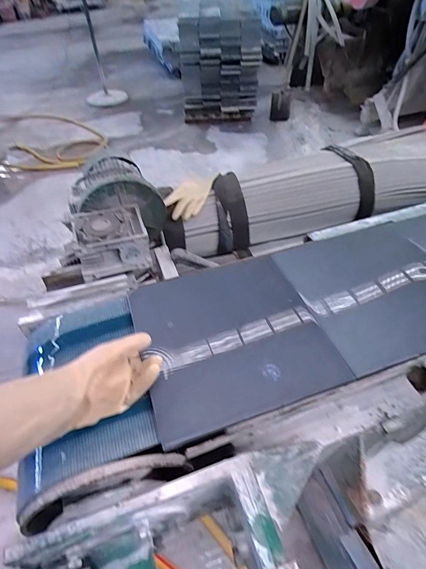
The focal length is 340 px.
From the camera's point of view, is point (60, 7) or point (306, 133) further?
point (306, 133)

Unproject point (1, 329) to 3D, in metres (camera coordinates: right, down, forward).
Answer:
(-0.905, 0.191, 1.457)

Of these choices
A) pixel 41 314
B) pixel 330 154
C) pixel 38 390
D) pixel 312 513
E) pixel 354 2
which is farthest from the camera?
pixel 354 2

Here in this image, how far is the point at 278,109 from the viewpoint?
2.628m

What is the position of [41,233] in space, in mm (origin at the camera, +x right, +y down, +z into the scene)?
(-872, -259, 1730)

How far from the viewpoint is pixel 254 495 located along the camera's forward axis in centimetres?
46.5

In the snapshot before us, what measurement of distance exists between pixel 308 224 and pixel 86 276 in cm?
65.0

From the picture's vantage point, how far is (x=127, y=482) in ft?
1.638

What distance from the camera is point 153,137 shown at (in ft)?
8.052

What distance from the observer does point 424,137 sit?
104.1 centimetres

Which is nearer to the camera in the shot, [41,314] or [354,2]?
[41,314]

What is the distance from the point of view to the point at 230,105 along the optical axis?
2.360m

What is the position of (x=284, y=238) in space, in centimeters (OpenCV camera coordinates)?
(21.9, -14.3, 104.5)

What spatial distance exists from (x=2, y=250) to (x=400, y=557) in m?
1.872

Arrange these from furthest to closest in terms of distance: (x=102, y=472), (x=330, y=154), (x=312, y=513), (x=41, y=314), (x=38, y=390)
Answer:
(x=330, y=154) > (x=312, y=513) > (x=41, y=314) > (x=102, y=472) > (x=38, y=390)

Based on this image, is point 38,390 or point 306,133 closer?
point 38,390

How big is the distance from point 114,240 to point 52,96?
82.00 inches

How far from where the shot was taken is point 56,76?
2.179m

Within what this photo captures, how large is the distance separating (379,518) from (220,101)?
2.470m

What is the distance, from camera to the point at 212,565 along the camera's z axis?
0.974 m

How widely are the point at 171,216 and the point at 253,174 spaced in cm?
29.5

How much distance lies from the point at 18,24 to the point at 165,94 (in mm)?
937

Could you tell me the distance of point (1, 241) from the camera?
1689 mm
